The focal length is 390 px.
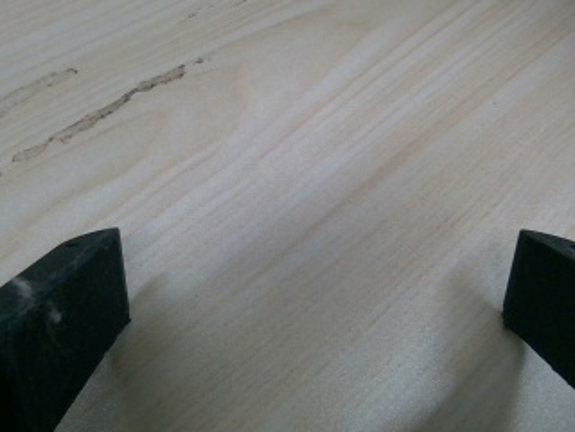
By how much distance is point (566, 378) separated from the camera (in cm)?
7.2

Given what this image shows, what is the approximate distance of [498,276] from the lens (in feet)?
0.334

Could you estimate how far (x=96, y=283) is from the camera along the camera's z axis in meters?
0.073

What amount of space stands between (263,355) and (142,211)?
2.04 inches

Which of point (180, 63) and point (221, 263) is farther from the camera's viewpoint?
point (180, 63)

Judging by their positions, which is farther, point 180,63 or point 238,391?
point 180,63

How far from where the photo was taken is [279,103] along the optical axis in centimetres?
12.7

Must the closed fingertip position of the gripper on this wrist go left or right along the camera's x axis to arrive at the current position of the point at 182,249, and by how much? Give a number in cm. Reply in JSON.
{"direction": "left", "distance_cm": 3.6}

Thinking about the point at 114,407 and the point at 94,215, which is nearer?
the point at 114,407

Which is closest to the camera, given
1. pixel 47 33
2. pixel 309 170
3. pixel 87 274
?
pixel 87 274

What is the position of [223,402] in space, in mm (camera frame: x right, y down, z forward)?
(-14, 42, 88)

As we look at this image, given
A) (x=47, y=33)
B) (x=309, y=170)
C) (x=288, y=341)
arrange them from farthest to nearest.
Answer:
(x=47, y=33), (x=309, y=170), (x=288, y=341)

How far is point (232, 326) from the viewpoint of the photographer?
95 millimetres

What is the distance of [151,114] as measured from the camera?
12.5 cm

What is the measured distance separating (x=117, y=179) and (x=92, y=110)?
0.096ft

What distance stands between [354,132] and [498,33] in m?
0.074

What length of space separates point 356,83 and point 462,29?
0.164ft

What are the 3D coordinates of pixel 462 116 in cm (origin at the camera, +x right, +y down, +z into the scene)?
(5.6, -3.2, 12.6)

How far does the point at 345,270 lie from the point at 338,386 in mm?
28

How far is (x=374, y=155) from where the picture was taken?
0.389 ft

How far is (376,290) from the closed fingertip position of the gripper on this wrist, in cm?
2.4

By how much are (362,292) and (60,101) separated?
4.47 inches

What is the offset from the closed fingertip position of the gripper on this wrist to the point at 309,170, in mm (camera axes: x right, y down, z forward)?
(-1, -21, 2)

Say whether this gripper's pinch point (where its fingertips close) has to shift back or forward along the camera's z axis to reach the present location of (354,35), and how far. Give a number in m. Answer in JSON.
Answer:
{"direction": "forward", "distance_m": 0.029}

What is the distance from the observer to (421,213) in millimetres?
110

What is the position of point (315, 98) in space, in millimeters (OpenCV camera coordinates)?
(9, -39, 129)

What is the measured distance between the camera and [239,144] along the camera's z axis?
4.71 inches
